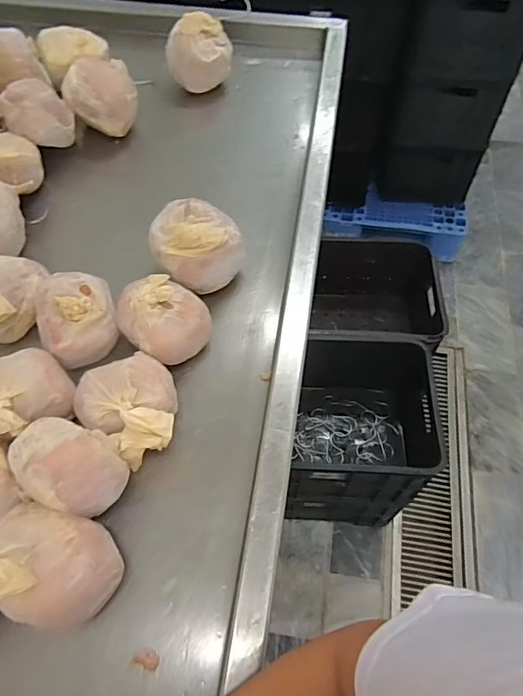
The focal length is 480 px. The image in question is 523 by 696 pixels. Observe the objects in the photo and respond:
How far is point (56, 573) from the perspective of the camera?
0.438 m

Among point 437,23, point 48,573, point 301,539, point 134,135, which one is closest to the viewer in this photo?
point 48,573

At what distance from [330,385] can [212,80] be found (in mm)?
795

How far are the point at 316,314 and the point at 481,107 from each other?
91.1 centimetres

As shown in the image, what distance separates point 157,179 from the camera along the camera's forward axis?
0.924 meters

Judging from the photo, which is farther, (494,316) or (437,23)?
(494,316)

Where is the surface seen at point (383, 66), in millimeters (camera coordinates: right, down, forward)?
(393, -901, 1637)

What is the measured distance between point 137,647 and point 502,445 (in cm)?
142.9

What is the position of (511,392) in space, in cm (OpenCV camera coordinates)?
(86.9, 16.3, 167.9)

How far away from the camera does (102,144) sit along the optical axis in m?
0.958

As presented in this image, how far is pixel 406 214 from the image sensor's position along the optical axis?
2.001 meters

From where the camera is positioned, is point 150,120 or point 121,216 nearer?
point 121,216

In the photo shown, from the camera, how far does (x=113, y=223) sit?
862mm

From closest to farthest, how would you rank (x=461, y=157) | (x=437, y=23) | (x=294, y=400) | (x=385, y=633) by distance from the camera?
(x=385, y=633) < (x=294, y=400) < (x=437, y=23) < (x=461, y=157)

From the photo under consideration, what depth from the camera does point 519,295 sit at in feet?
6.427

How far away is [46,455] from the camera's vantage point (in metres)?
0.480

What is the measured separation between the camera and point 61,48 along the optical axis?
944mm

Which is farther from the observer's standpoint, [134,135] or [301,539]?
[301,539]

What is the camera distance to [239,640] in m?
0.456

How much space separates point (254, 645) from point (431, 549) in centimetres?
111.6

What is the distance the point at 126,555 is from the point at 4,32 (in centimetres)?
90.6

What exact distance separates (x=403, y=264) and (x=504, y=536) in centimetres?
86.4

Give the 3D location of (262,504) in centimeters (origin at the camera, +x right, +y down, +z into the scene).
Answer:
(0.0, 17.8, 52.5)
